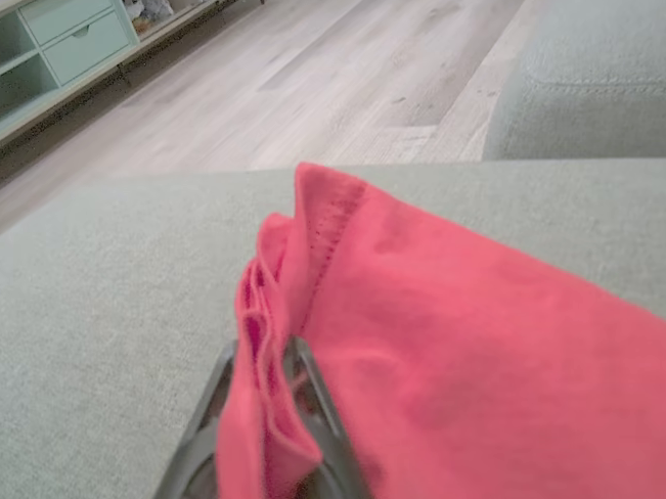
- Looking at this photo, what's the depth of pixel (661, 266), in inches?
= 8.1
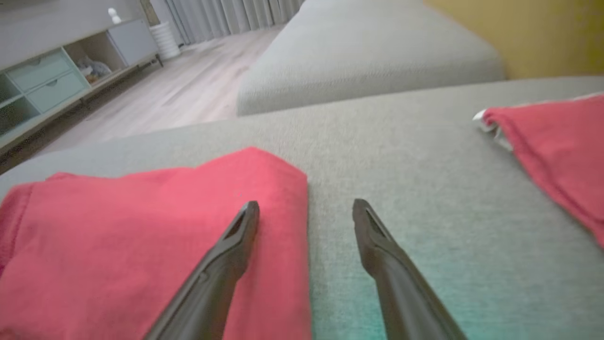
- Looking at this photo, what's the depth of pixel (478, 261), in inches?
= 4.5
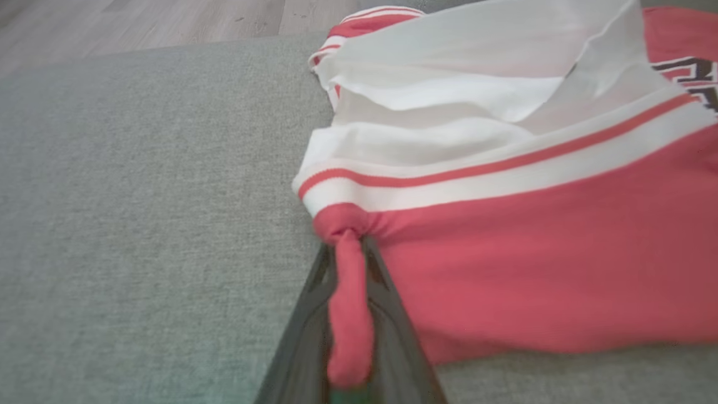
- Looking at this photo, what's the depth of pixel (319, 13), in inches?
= 42.2
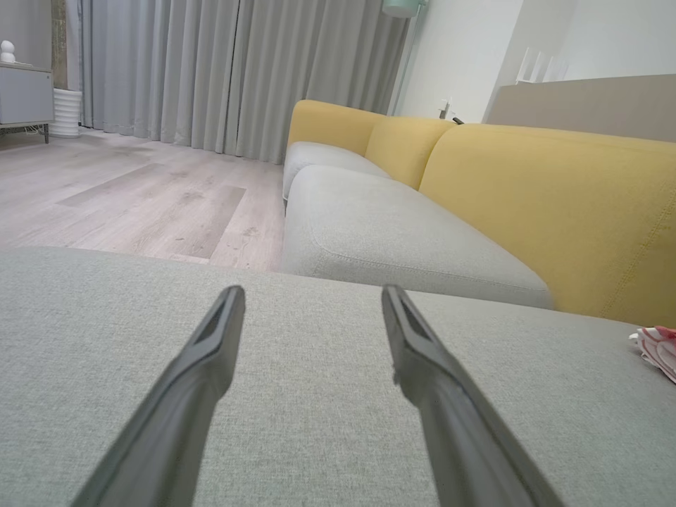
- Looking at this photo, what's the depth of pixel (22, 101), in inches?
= 75.8
